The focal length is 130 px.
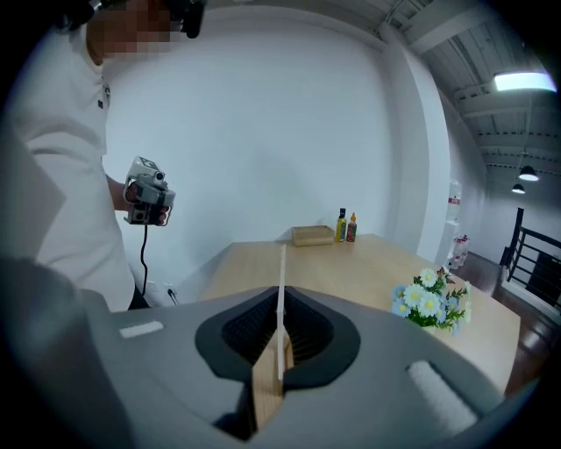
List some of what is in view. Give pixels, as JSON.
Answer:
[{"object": "card stand", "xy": [281, 298]}]

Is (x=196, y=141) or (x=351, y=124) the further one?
(x=351, y=124)

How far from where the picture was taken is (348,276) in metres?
0.449

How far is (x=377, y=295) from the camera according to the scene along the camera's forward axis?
0.339 meters

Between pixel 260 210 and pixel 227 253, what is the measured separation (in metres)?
0.306

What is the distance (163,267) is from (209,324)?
110.8 centimetres

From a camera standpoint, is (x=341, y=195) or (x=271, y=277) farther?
(x=341, y=195)

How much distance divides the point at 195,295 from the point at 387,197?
5.511ft

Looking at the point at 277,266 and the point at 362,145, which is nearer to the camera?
the point at 277,266

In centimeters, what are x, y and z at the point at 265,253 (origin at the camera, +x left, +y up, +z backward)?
(8.5, -15.0, -65.2)

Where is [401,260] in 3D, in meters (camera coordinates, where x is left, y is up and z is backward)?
(-0.587, -0.186, -0.511)

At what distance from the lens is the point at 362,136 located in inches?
29.23

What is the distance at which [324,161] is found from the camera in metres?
0.751

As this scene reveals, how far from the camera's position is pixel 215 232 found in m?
0.750

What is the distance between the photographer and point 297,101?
0.639m

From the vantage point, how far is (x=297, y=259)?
1.935 feet

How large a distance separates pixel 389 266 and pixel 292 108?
99.5 cm

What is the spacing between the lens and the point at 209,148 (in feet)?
2.099
